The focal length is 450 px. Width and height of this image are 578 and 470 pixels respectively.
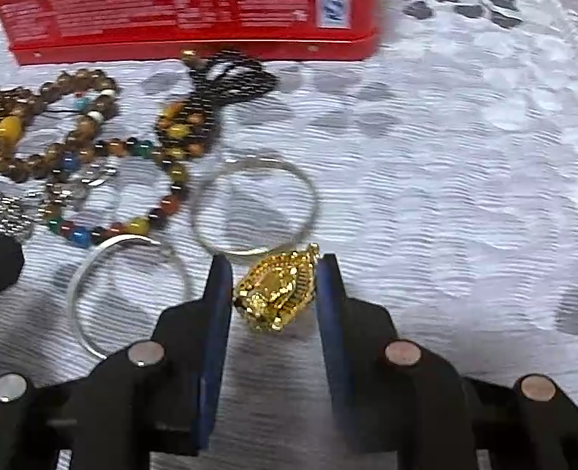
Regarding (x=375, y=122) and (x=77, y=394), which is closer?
(x=77, y=394)

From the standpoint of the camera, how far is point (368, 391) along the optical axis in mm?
74

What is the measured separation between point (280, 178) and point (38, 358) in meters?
0.12

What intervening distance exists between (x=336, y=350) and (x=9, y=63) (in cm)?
30.4

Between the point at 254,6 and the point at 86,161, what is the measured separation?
113 millimetres

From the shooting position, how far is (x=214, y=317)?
0.10 meters

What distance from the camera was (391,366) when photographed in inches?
3.01

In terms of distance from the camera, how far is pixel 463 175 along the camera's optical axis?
6.82 inches

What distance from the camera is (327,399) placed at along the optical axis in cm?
12.9

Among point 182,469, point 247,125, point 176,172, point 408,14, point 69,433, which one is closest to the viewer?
point 69,433

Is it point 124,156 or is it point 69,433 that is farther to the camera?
point 124,156

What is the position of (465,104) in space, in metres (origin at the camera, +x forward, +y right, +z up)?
(0.198, 0.085, 0.060)

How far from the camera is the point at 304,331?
0.14 meters

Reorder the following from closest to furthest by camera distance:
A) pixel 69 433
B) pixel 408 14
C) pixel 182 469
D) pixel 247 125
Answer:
pixel 69 433
pixel 182 469
pixel 247 125
pixel 408 14

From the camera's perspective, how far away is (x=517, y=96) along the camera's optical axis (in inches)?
7.83

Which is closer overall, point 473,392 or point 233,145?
point 473,392

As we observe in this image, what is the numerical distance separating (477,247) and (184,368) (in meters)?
0.12

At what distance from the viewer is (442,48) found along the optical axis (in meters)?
0.23

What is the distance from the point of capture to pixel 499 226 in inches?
6.23

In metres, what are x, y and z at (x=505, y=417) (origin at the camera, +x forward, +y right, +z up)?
(0.068, 0.037, -0.033)

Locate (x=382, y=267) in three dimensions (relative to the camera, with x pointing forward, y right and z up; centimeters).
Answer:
(15.4, 3.2, -1.2)

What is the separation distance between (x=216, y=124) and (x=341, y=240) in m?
0.09

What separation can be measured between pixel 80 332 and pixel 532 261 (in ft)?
0.53
